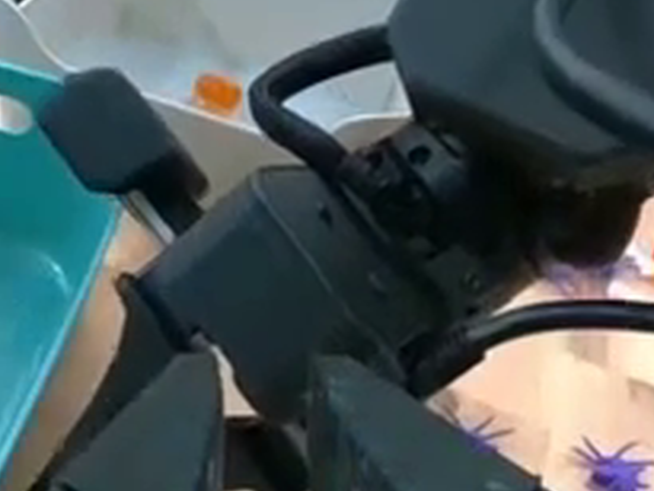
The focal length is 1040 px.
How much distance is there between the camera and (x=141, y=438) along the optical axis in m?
0.083

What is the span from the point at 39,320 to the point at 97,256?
0.160ft

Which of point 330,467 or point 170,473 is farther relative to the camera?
point 330,467

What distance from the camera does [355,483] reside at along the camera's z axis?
0.089m

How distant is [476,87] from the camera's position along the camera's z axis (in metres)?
0.204

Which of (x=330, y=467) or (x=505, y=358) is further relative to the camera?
(x=505, y=358)

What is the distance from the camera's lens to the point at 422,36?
0.683 feet

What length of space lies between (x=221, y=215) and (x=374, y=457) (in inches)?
5.80

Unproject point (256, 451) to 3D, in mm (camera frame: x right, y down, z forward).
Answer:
(-19, 53, 268)

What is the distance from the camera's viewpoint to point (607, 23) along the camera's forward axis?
0.203 meters

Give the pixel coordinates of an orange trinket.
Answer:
(215,90)

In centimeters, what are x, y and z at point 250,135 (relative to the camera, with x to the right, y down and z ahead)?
(-3.2, -4.4, 40.9)

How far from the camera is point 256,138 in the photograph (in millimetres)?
409

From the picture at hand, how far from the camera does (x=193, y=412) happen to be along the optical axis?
0.292 feet

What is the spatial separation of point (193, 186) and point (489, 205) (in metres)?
0.089

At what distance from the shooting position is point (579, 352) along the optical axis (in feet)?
1.460

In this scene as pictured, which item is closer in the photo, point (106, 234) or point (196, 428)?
point (196, 428)

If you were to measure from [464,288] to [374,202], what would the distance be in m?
0.030
